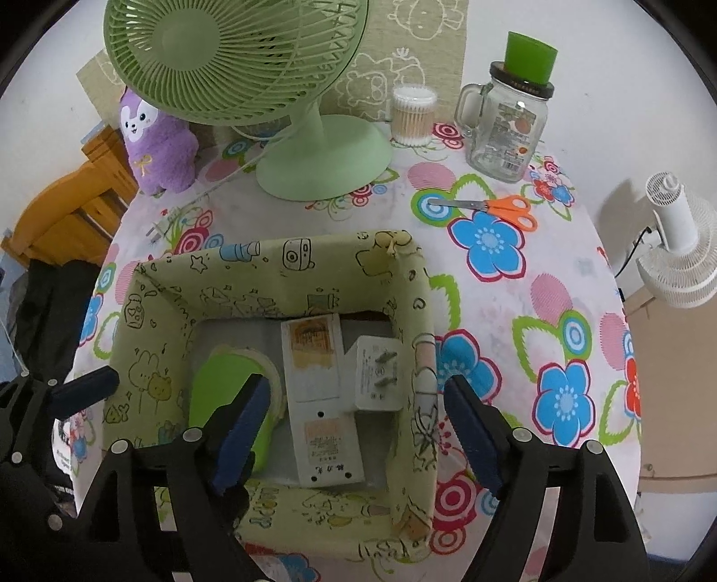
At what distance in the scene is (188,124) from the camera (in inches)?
10.79

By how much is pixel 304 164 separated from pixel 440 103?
227mm

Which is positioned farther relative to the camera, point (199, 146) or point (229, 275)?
point (199, 146)

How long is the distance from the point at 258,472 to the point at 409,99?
39.7 centimetres

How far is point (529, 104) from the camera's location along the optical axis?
0.177m

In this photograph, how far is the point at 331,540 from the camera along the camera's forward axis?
3.41 inches

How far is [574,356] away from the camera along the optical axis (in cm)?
19.2

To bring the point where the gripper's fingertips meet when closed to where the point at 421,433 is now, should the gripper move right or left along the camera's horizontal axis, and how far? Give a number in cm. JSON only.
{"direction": "right", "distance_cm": 2.5}

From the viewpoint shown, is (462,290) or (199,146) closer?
(462,290)

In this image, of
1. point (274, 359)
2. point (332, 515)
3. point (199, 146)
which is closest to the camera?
point (332, 515)

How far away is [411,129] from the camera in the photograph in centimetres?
29.0

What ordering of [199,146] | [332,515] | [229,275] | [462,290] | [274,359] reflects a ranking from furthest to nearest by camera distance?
1. [199,146]
2. [462,290]
3. [274,359]
4. [229,275]
5. [332,515]

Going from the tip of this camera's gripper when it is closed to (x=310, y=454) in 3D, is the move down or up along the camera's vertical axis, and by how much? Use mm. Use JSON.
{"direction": "down", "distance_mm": 60}

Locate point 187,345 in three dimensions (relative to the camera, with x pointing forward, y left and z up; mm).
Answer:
(201, 143, -33)

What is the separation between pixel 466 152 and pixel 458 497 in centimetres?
37.8

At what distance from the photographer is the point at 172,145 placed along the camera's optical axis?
26.3 centimetres

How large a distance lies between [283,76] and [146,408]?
24.4 centimetres

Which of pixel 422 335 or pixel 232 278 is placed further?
pixel 232 278

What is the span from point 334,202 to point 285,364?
0.181 metres

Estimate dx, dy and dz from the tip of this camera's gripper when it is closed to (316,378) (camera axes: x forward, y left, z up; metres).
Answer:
(0.048, 0.028, -0.011)

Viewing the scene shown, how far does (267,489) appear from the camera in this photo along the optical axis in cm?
14.1

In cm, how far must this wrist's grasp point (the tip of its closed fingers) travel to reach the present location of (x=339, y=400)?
5.0

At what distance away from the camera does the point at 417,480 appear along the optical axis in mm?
94

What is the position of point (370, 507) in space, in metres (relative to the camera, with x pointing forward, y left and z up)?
(0.128, -0.008, -0.115)

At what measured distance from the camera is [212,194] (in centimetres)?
30.7

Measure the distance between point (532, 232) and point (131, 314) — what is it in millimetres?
368

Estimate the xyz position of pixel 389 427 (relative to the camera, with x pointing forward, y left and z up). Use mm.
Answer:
(178, -23, -84)
